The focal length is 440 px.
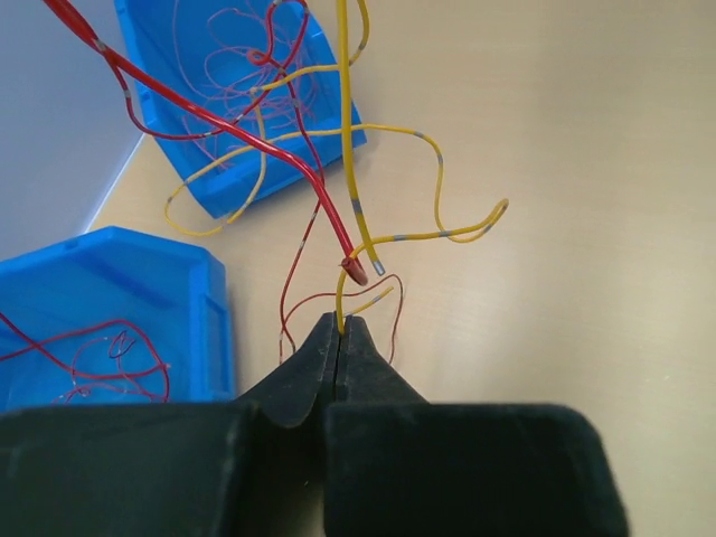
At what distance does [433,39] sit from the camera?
45.3 cm

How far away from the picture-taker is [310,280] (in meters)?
0.368

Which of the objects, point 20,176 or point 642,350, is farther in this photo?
point 20,176

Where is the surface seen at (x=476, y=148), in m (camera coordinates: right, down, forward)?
(0.102, -0.112, 0.386)

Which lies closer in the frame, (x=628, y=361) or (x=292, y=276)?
(x=628, y=361)

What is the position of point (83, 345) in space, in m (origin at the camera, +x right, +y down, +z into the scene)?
(-0.246, 0.062, 0.384)

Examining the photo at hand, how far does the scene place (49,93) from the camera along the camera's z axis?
1.306 ft

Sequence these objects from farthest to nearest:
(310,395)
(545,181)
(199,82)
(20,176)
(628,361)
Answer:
(199,82) > (20,176) > (545,181) > (628,361) > (310,395)

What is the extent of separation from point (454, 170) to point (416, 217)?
5.6 cm

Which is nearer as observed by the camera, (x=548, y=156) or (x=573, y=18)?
(x=548, y=156)

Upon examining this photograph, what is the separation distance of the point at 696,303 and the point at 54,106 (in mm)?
554

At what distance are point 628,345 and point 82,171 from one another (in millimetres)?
511

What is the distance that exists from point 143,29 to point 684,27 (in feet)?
1.676

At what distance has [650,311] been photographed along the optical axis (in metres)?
0.298

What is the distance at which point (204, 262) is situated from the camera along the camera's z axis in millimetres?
328

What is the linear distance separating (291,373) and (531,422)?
0.066m

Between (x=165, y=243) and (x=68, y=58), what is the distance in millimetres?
245

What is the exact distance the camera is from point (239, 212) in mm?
397

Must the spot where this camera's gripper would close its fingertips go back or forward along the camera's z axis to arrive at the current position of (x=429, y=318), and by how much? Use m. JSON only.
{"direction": "forward", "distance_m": 0.183}

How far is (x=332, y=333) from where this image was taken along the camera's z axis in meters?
0.120

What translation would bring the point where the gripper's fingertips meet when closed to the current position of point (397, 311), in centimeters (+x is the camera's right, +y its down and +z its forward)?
(3.4, 1.2, 19.1)

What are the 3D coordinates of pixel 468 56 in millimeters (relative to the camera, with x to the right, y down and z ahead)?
(107, -217, 433)

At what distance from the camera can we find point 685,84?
365 mm

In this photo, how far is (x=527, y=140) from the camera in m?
0.377

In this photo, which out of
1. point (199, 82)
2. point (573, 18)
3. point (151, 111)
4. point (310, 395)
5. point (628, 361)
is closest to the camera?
point (310, 395)

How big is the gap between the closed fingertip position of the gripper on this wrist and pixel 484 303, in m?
0.203

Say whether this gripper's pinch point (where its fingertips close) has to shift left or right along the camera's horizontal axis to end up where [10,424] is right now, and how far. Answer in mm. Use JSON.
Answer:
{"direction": "left", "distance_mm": 21}
